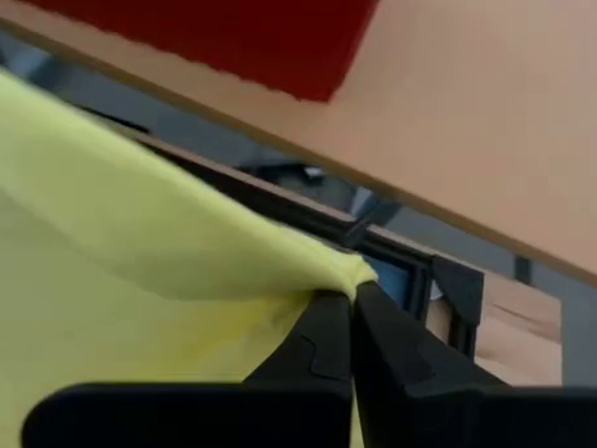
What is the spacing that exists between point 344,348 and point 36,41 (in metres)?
0.548

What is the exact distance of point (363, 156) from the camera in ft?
1.604

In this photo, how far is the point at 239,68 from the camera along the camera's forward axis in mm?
477

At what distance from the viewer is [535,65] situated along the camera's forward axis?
65.8cm

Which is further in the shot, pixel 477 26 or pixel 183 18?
pixel 477 26

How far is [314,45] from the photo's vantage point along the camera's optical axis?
42.6cm

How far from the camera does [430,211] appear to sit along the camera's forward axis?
49.3 cm

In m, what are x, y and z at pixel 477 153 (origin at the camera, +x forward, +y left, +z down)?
(0.538, -0.233, -0.091)

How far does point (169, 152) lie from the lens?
458 mm

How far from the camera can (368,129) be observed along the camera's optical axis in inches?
20.19

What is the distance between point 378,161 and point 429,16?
0.319 meters

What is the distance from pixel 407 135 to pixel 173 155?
28.3 centimetres

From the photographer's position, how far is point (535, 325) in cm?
47.8

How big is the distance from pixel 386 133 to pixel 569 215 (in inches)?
10.26

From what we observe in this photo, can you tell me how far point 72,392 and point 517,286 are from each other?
21.35 inches

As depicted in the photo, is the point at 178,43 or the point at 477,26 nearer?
the point at 178,43

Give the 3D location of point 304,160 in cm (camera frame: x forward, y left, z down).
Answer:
(48.7, -0.7, -7.4)

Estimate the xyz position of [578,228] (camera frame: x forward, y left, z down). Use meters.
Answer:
(0.524, -0.356, 0.006)

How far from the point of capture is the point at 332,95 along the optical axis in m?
0.501

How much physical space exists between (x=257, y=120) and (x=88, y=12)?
220mm
